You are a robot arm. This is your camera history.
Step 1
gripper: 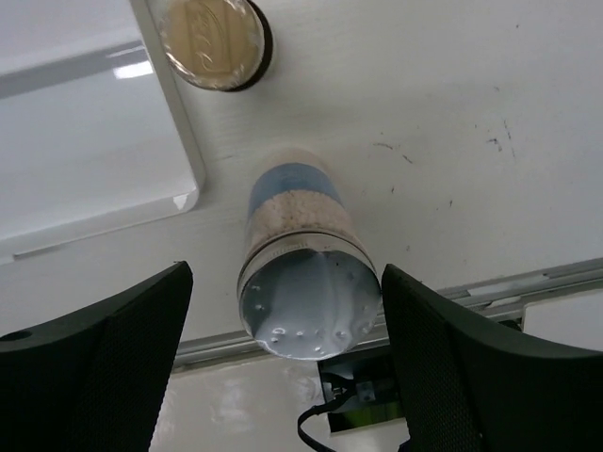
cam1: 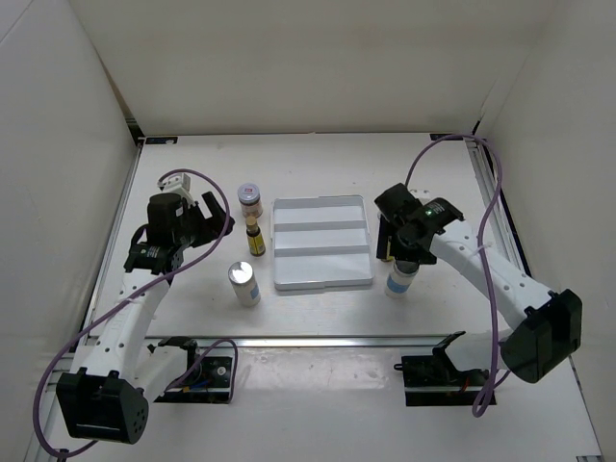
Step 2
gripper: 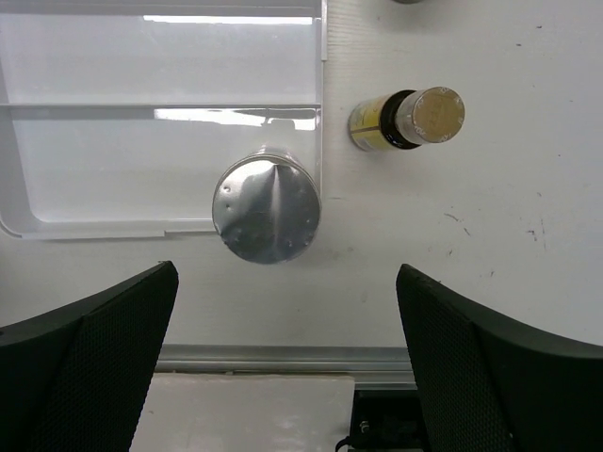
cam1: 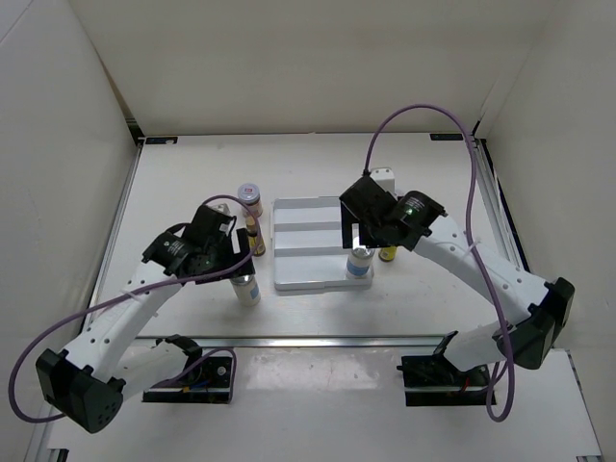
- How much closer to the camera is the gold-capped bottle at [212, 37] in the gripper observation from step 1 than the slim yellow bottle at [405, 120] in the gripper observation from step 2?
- 9.6 cm
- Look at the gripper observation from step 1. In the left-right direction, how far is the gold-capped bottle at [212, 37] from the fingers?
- Left: 1.8 cm
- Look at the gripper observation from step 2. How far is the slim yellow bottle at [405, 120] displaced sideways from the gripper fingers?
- Right: 6.1 cm
